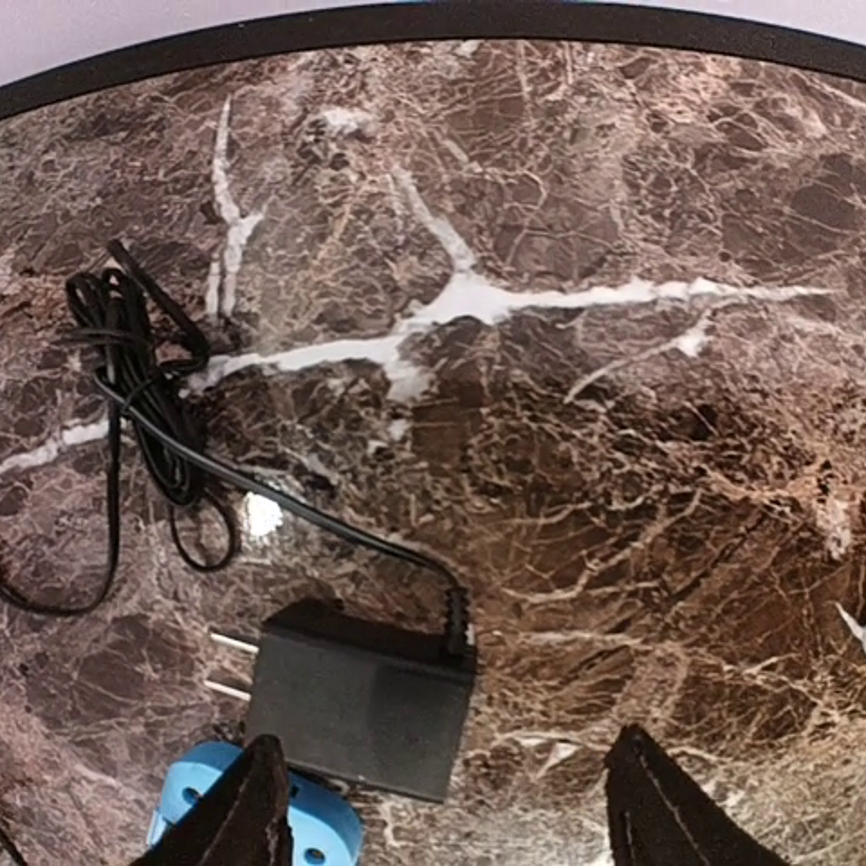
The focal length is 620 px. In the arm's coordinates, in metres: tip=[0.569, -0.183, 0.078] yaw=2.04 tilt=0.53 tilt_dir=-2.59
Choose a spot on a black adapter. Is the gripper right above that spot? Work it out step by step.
Black adapter: pixel (363, 693)
Spot straight below the gripper: (456, 706)
Offset right in the image ~ -0.020 m
Offset up in the image ~ 0.002 m
Image right, in the arm's axes = (cos(yaw), sin(yaw)) = (cos(2.04), sin(2.04)) = (-0.452, 0.892)
Image up, in the arm's axes = (-sin(yaw), cos(yaw)) = (-0.892, -0.452)
Move = offset right * image right + offset up * image up = -0.020 * (-0.452, 0.892) + 0.002 * (-0.892, -0.452) = (0.007, -0.019) m
New position = tip + move = (0.569, -0.183) + (0.007, -0.019) = (0.576, -0.202) m
Distance to move = sqrt(0.007**2 + (-0.019)**2) = 0.02025 m
Lined up (within 0.02 m)? 0.02025 >= 0.02, so no
